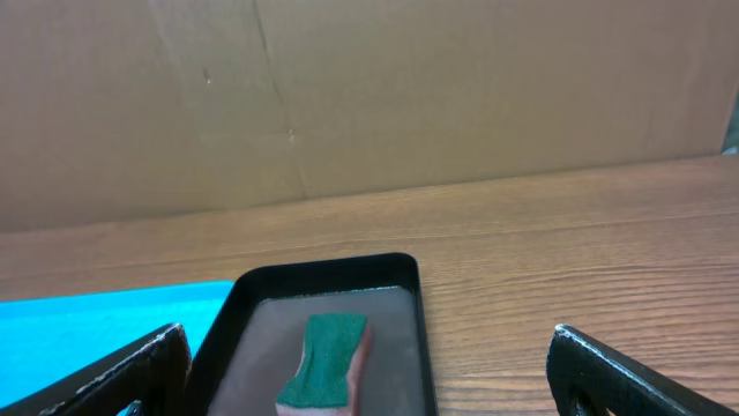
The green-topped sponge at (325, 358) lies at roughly 29.1 cm from the camera.
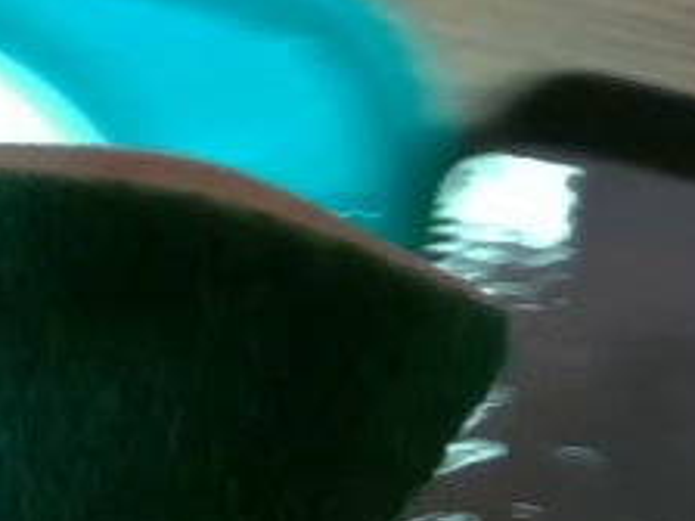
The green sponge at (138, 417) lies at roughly 6.3 cm from the camera.
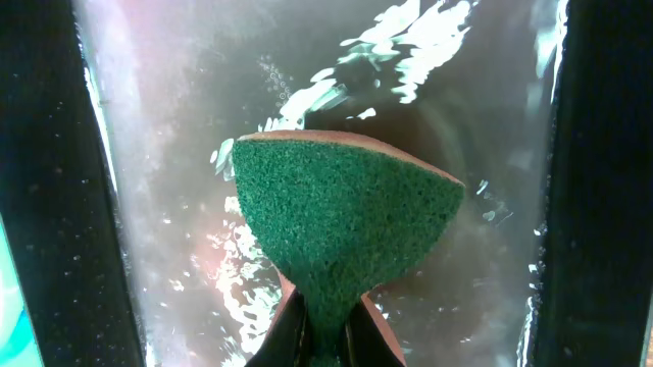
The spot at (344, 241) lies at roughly 7.8 cm from the camera.
